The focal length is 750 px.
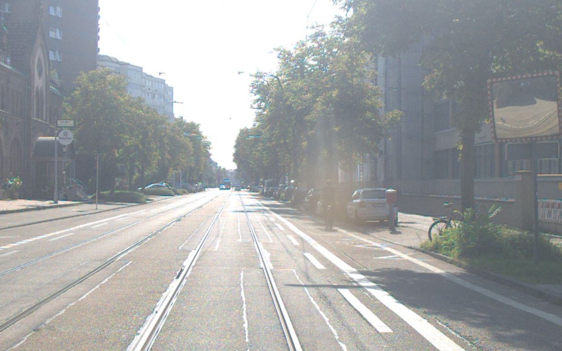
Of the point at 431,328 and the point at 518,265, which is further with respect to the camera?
the point at 518,265

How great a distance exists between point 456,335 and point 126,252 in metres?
10.3

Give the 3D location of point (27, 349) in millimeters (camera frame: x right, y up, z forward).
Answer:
(-2327, -1533, 6844)

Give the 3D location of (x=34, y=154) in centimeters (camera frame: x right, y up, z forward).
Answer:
(-1707, 137, 5160)

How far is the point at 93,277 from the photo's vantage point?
12.4 meters

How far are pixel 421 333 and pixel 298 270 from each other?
5476 mm

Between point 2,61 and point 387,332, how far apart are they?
4295 centimetres

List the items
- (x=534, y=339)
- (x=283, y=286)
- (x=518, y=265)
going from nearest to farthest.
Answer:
(x=534, y=339) → (x=283, y=286) → (x=518, y=265)

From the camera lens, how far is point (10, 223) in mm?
27526

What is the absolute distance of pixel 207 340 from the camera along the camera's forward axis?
24.9 ft

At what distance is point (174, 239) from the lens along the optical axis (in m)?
20.5

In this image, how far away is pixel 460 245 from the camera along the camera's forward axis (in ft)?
53.8

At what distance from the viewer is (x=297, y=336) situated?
772cm

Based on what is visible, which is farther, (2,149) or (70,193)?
(70,193)

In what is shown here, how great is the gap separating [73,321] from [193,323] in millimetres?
1339

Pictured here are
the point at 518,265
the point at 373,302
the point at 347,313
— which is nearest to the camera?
the point at 347,313

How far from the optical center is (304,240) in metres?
20.7

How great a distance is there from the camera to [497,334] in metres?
7.95

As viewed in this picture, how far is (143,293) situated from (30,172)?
4340 cm

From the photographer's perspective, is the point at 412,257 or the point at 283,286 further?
the point at 412,257

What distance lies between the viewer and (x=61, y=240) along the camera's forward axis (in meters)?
19.9

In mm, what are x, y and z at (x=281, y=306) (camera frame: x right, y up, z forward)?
(6, -1599, 9683)

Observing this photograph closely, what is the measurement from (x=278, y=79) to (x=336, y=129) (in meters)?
18.6
